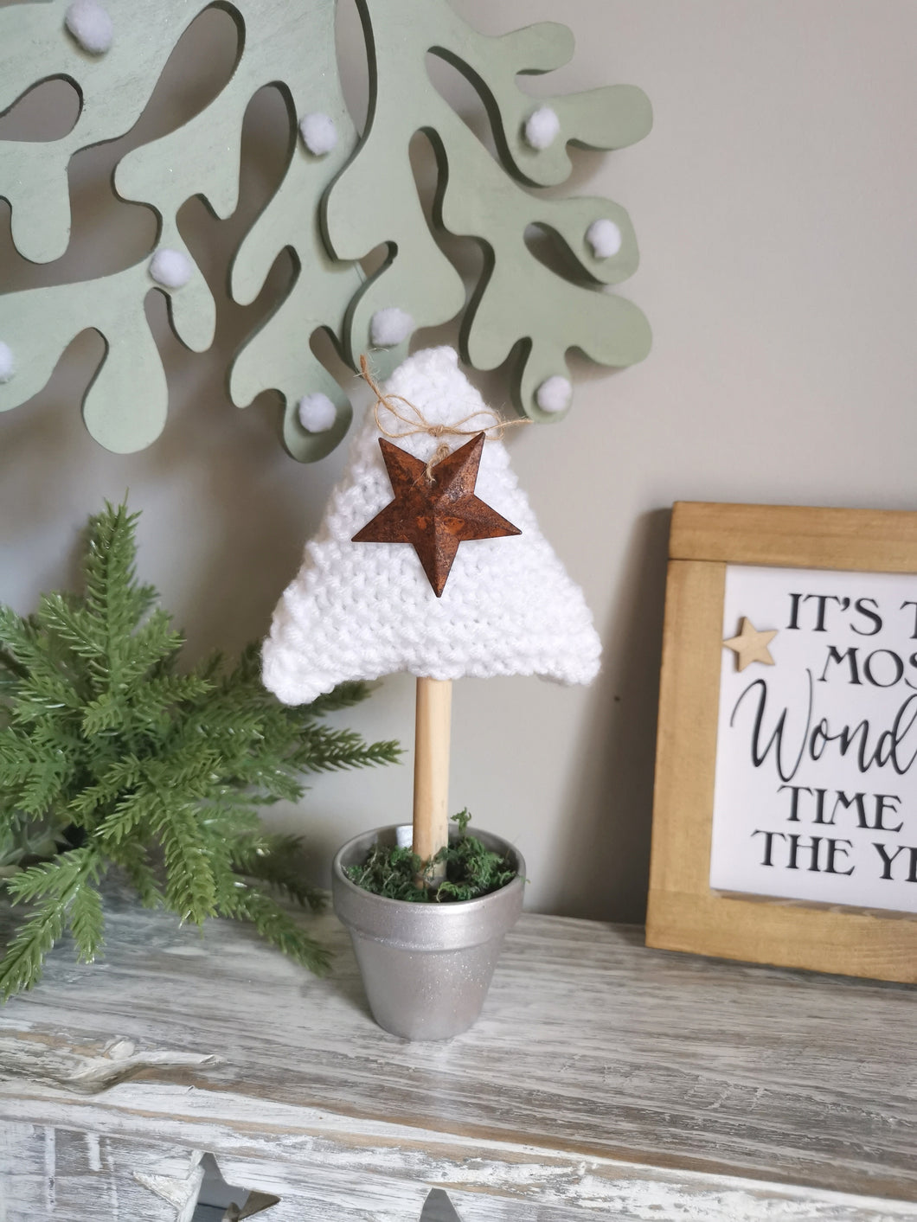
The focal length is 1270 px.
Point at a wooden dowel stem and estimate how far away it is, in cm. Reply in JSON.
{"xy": [433, 769], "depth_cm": 45.5}
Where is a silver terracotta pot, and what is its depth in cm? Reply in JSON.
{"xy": [425, 944], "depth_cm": 42.8}
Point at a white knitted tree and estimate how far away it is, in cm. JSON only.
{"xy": [404, 604], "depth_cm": 41.7}
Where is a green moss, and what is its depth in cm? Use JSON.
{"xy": [410, 867], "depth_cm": 46.1}
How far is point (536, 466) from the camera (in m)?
0.53
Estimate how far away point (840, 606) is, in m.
0.49
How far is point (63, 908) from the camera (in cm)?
45.3
